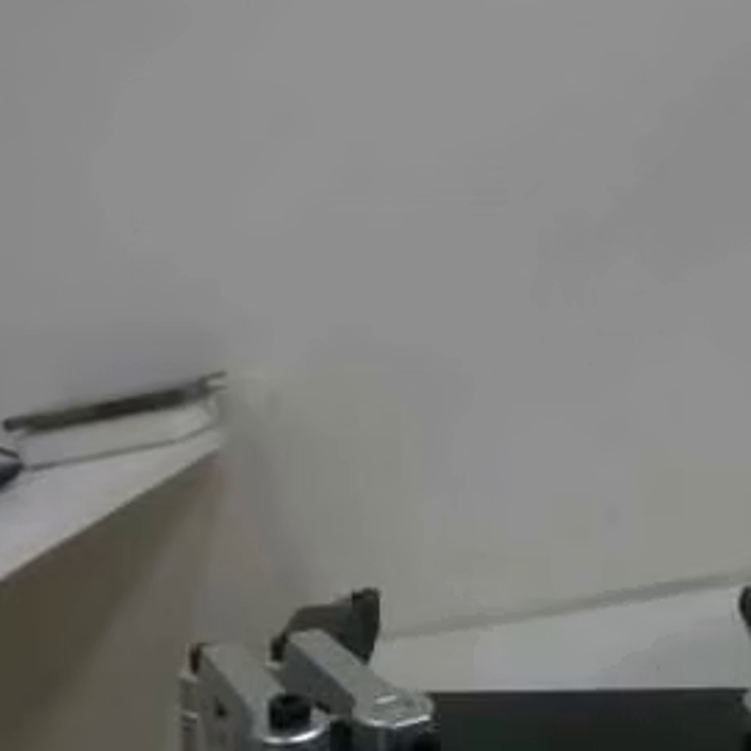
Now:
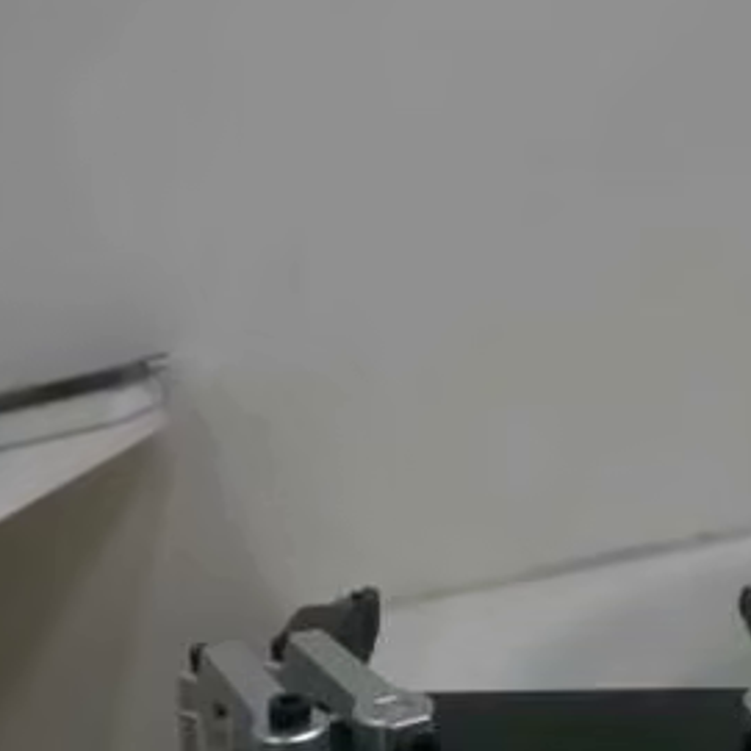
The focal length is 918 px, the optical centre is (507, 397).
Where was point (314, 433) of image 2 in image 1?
[367, 456]
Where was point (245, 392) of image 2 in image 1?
[300, 412]
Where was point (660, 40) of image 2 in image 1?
[725, 73]
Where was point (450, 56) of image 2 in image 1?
[513, 86]
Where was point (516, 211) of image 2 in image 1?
[575, 241]
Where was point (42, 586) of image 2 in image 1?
[96, 596]
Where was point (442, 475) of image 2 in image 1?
[492, 501]
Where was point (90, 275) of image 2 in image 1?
[152, 294]
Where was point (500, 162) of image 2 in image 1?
[560, 191]
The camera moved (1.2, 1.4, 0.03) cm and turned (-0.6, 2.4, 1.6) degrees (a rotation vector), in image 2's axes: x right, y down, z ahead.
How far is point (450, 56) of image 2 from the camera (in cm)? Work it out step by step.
Match in image 1: (513, 86)
Lens distortion: small
With the camera's turn undone = (513, 86) rotated by (0.6, -2.4, -1.6) degrees = (466, 75)
Disparity in y = 75 − 56 = 19 px
Pixels from centre = 75 − 397 = -322 px
Depth = (focal length × move down − pixels from centre × move ahead) ÷ disparity = (918 × 1.4 − (-322) × 0.03) ÷ 19 = (1285.2 − (-9.66)) ÷ 19 = 1294.86 ÷ 19 = 68.2 cm
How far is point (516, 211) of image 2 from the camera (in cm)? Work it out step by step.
Match in image 1: (575, 241)
Lens distortion: small
With the camera's turn undone = (575, 241) rotated by (0.6, -2.4, -1.6) degrees = (532, 230)
Disparity in y = 230 − 211 = 19 px
Pixels from centre = 230 − 397 = -167 px
Depth = (focal length × move down − pixels from centre × move ahead) ÷ disparity = (918 × 1.4 − (-167) × 0.03) ÷ 19 = (1285.2 − (-5.01)) ÷ 19 = 1290.21 ÷ 19 = 67.9 cm
